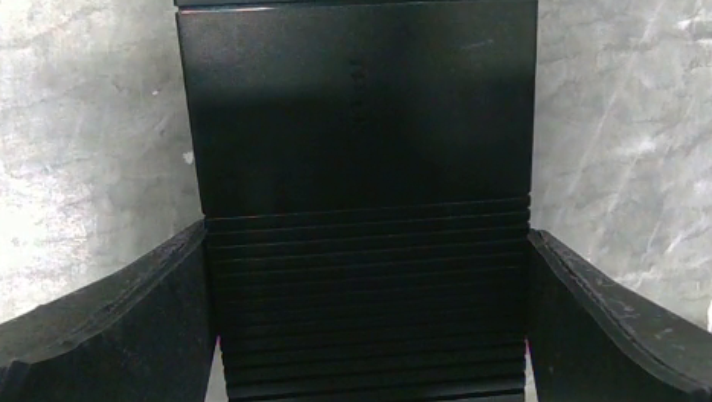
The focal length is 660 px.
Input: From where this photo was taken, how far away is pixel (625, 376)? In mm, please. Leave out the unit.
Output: 78
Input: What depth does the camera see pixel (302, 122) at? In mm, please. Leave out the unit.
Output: 123
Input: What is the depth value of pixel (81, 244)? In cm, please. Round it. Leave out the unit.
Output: 15
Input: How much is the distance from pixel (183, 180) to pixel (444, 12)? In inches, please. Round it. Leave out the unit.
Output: 3
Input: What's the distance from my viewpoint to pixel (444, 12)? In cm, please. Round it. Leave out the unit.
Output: 12
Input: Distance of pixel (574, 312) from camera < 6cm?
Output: no
